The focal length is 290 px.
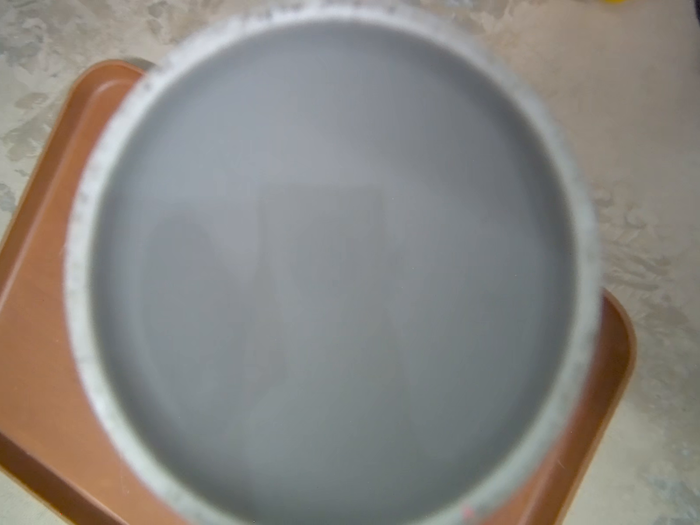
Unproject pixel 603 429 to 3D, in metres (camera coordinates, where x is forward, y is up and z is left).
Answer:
(0.169, -0.081, -0.131)

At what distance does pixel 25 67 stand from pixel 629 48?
418mm

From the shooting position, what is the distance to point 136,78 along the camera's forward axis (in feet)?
0.632

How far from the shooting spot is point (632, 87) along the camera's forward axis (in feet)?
0.625

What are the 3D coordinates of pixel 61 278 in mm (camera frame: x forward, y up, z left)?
(191, -10, 207)

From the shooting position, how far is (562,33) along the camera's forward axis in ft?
0.633

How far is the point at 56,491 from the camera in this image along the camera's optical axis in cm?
18.1

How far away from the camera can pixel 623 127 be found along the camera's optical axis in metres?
0.190

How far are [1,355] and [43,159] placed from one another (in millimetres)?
137

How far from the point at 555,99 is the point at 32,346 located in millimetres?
382

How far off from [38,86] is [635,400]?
0.446 metres

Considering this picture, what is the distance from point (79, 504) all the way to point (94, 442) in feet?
0.124

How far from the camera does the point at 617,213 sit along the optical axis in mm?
188

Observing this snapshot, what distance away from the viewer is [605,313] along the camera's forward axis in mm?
178

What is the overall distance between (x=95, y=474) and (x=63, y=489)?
0.075ft

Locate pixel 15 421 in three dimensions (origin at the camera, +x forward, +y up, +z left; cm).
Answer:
(18.9, -10.7, 23.9)

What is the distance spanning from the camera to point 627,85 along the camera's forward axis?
0.625ft

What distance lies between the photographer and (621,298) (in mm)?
186
